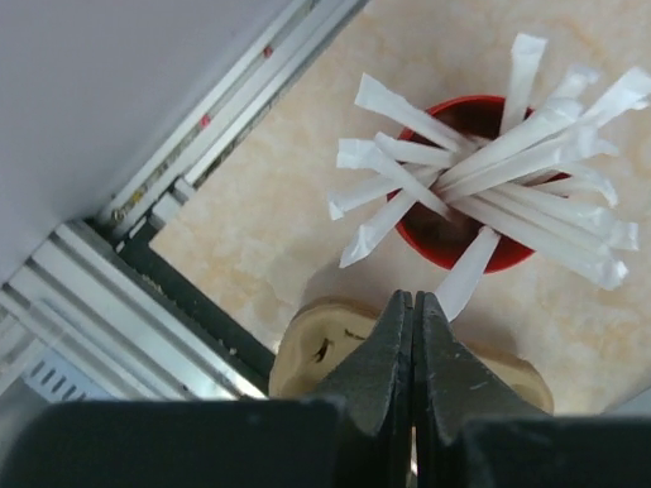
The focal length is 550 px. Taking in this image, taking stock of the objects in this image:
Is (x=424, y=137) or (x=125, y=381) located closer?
(x=424, y=137)

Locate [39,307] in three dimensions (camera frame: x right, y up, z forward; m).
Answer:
(-0.237, -0.053, 0.504)

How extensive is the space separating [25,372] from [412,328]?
19.52 inches

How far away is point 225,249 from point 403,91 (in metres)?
0.20

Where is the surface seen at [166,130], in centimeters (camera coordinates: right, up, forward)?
(-13.9, 10.1, 51.4)

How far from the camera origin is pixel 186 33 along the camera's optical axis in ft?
1.32

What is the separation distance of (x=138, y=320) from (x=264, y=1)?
289 mm

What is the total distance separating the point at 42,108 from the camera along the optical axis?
0.34 meters

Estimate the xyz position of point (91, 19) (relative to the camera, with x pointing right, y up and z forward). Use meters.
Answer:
(-0.123, 0.120, 0.310)

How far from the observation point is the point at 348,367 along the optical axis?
92 millimetres

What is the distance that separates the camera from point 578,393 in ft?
1.54

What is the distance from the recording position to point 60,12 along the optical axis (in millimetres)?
288

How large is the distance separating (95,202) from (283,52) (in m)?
0.21

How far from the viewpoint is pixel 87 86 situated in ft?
1.19

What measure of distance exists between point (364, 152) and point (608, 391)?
0.36m

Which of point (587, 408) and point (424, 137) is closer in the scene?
point (587, 408)

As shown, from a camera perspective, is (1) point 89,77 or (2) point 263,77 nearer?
(1) point 89,77

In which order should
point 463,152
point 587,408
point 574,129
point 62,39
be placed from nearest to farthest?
point 587,408, point 574,129, point 62,39, point 463,152

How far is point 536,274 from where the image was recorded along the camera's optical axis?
45.7cm

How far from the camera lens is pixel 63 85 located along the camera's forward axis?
341 millimetres

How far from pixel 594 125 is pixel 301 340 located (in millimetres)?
257

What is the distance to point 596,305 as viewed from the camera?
455 mm

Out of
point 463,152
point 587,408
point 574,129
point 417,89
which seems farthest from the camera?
point 417,89
